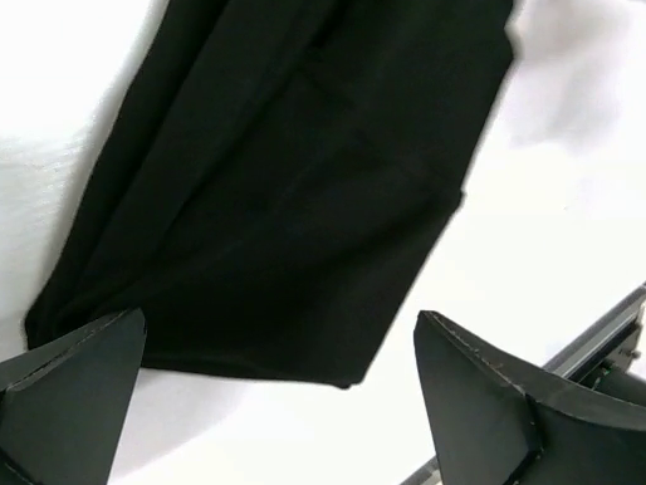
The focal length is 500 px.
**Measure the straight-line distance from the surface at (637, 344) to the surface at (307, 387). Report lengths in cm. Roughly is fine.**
About 52 cm.

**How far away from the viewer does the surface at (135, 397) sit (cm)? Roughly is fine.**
About 18 cm.

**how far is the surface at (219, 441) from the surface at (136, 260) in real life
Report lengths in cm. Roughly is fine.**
About 10 cm.

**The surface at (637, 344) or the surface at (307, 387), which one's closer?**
The surface at (307, 387).

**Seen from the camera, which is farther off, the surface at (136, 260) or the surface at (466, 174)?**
The surface at (466, 174).

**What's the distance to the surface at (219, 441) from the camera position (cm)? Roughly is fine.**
About 22 cm.

